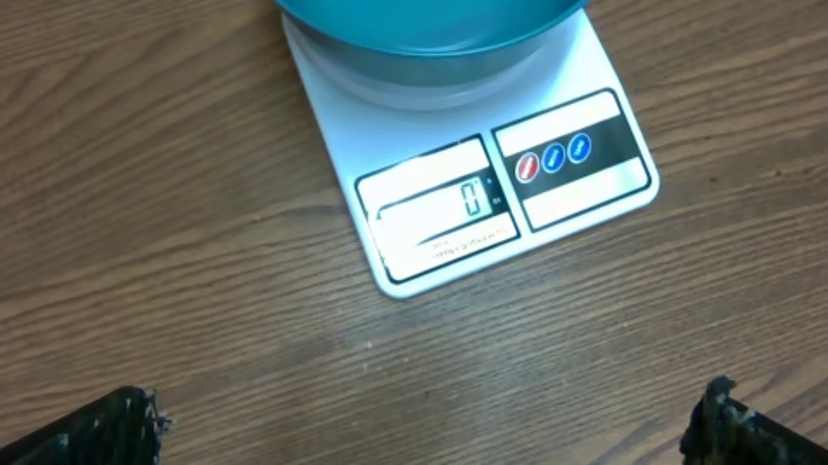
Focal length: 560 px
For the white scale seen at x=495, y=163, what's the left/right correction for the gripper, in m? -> right by 0.03 m
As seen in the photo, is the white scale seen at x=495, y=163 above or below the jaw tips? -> above
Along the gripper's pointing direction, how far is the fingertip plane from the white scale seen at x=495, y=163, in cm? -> approximately 19 cm
